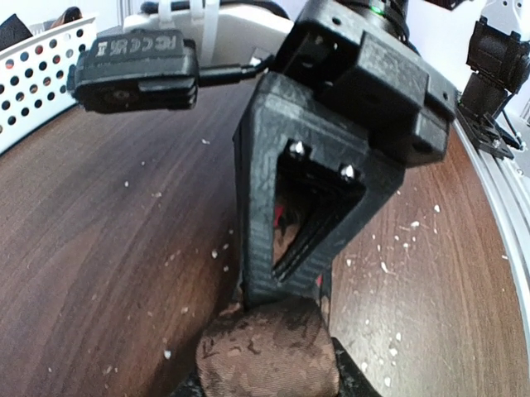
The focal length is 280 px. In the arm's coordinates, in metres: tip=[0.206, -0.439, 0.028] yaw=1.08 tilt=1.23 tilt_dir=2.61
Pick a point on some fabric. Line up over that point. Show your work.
Fabric: pixel (269, 351)
Spot straight below the gripper: (275, 351)
Offset right in the picture ~ -0.005 m
Offset up in the picture ~ -0.008 m
Picture right, in the arm's axes = (cos(yaw), sin(yaw)) = (cos(1.08), sin(1.08)) = (0.471, 0.882)
Picture up, in the arm's axes = (-sin(yaw), cos(yaw)) = (-0.882, 0.471)
Move = offset right * picture right + offset up * picture up = -0.005 * (0.471, 0.882) + (-0.008) * (-0.882, 0.471) = (0.005, -0.008) m
Target = tip + move = (0.206, -0.439) + (0.005, -0.008) = (0.211, -0.447) m
Distance to move = sqrt(0.005**2 + (-0.008)**2) = 0.009 m
Lined up to begin with (within 0.02 m)? 0.009 < 0.02, so yes
